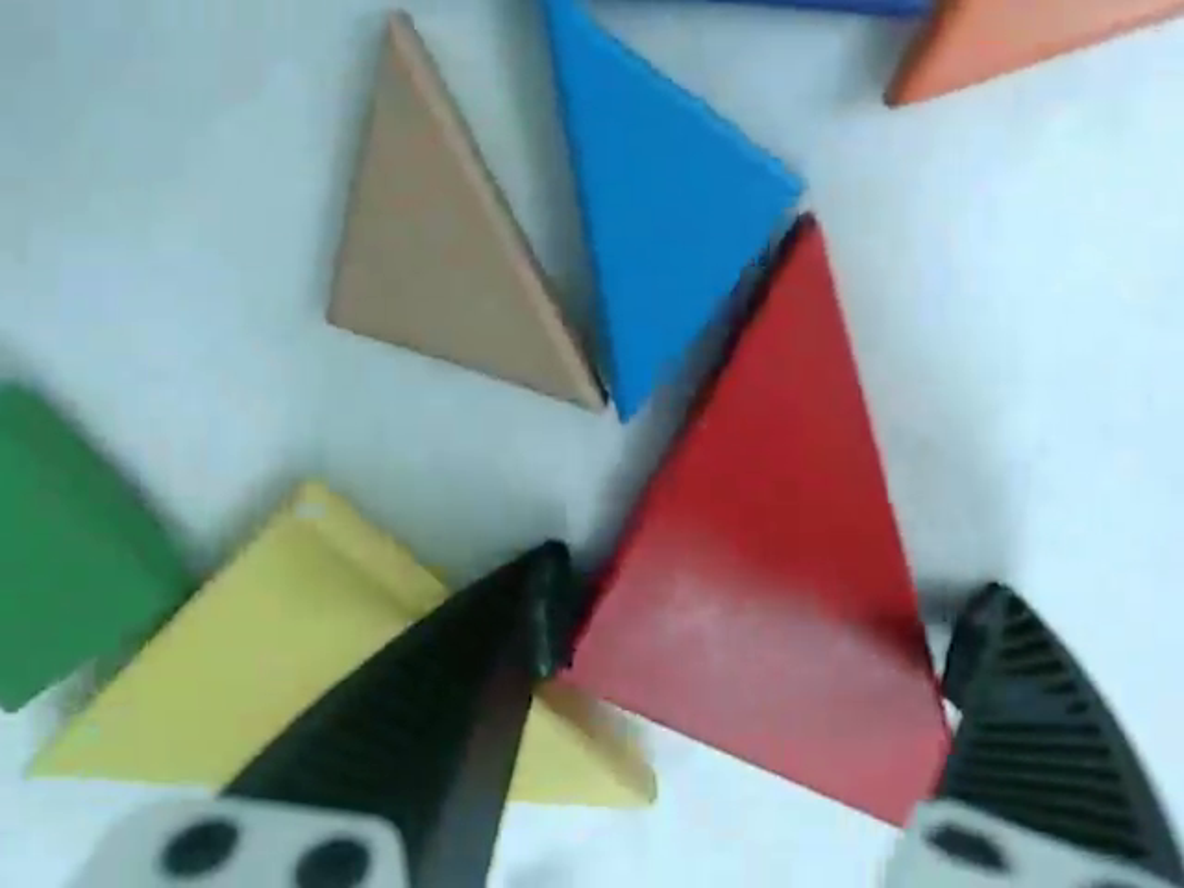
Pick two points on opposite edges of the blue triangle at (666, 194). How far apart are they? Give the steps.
Physical size: about 2.2 cm
Edges: (581, 210), (790, 172)
Size in the image = sqrt((790 - 581)^2 + (210 - 172)^2) = 212 px
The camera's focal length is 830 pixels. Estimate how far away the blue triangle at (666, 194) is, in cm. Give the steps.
Distance from the camera = focal length * physical size / size in the image = 830 * 2.2 / 212 = 8.6 cm
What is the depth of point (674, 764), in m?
0.14
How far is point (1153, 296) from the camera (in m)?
0.09
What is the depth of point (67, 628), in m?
0.13
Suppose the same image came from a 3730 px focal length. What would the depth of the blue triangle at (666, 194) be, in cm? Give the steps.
Distance from the camera = focal length * physical size / size in the image = 3730 * 2.2 / 212 = 38.7 cm
